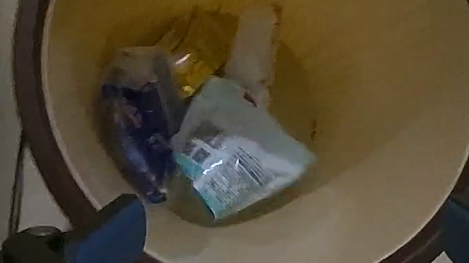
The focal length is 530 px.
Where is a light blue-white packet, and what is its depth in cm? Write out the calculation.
Location: (233, 152)
Opposite edges: (187, 113), (273, 195)
Apparent size = √((273 − 187)² + (195 − 113)²) = 119 px
Actual size ≈ 9.5 cm
Distance from the camera = focal length × actual size ÷ apparent size = 530 × 9.5 ÷ 119 = 42.3 cm
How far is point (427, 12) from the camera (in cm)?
31.3
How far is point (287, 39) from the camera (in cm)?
49.0
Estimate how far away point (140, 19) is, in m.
0.399
